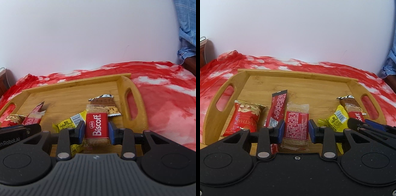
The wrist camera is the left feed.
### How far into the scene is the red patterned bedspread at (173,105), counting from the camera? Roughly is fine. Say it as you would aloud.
Two hundred six millimetres.

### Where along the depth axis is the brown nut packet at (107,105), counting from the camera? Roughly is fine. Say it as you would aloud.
Two hundred six millimetres.

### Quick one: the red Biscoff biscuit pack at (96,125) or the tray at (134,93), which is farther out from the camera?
The tray.

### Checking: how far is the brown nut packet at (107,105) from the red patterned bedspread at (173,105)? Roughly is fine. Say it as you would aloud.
One hundred forty-nine millimetres.

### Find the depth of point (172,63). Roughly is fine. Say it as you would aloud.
Four hundred six millimetres.

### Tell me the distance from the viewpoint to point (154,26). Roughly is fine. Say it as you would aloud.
Three hundred sixty-nine millimetres.

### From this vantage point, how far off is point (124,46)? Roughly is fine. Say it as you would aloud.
Four hundred forty-four millimetres.

